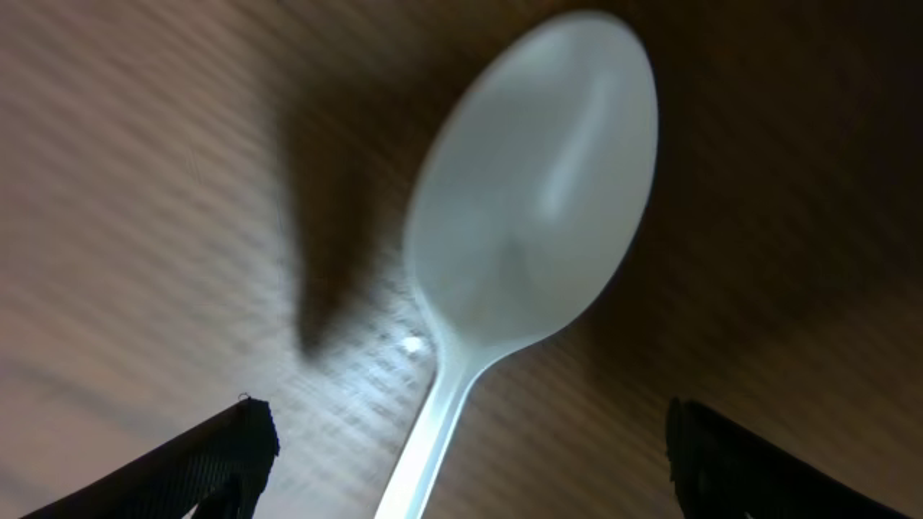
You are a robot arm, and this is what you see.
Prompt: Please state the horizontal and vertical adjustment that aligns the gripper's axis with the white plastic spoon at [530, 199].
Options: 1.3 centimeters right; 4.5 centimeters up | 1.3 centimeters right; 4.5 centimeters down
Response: 1.3 centimeters right; 4.5 centimeters up

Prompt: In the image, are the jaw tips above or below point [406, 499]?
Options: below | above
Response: above

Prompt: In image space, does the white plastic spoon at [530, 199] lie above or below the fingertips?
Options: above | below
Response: above

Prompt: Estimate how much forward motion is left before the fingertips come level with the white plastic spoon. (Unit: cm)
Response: 1.0 centimeters

